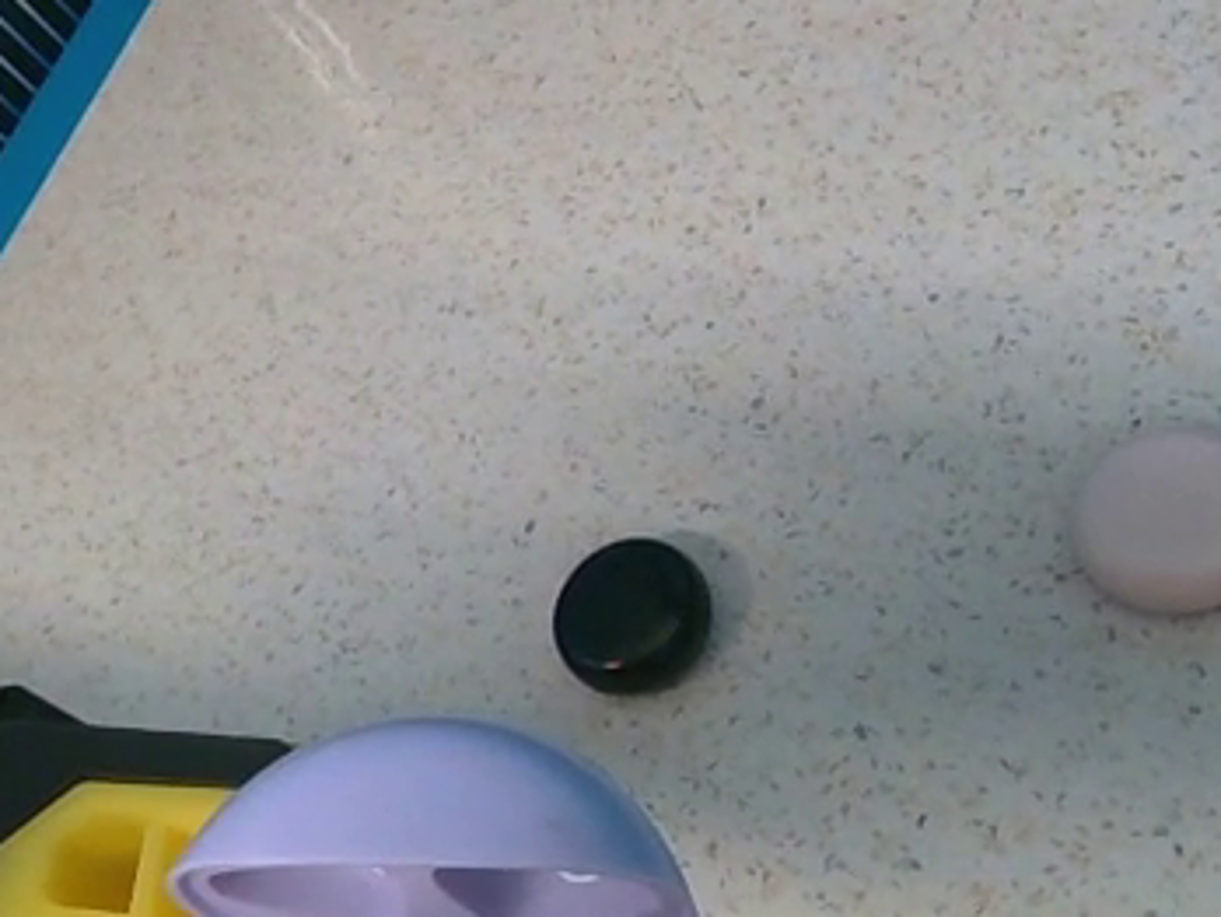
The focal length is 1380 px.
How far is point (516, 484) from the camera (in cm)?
47.7
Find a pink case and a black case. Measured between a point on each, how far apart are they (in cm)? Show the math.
Pink case: pixel (1177, 519), depth ≈ 34.1 cm
Black case: pixel (631, 614), depth ≈ 40.6 cm
Offset across the image ≈ 13.2 cm
Depth offset = 40.6 - 34.1 = 6.5 cm
Total distance = √(offset across the image² + depth offset²) = √(13.2² + 6.5²) = 14.7 cm
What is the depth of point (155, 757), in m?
0.151
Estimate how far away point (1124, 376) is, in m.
0.385
